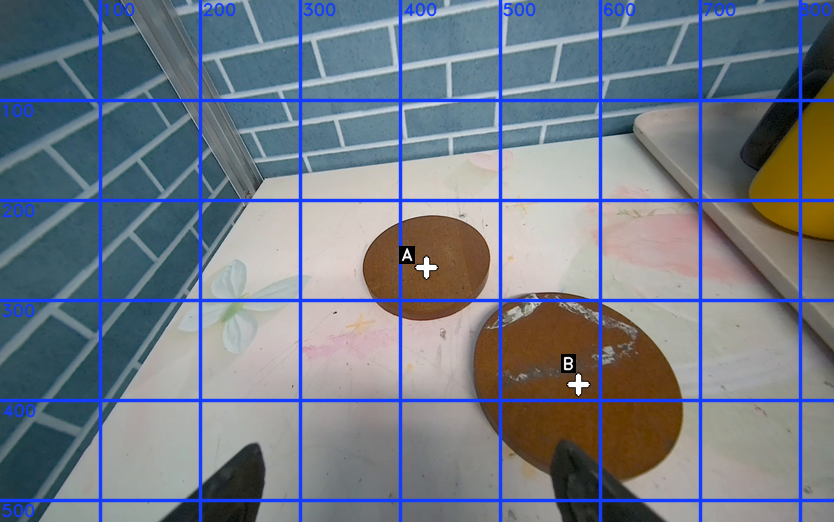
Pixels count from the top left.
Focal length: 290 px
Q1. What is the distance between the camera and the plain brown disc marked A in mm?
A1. ~252 millimeters

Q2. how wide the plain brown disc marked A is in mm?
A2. ~109 millimeters

